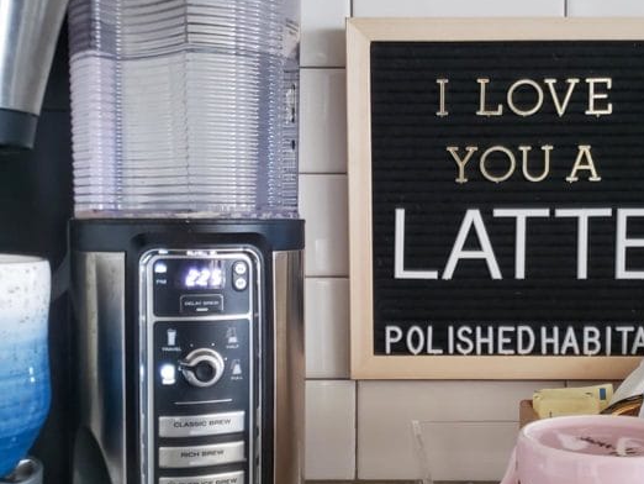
Q: how far the letter board sign at pixel (527, 194) from the wooden frame at pixel (364, 184)
A rough figure will do.
A: approx. 4 in
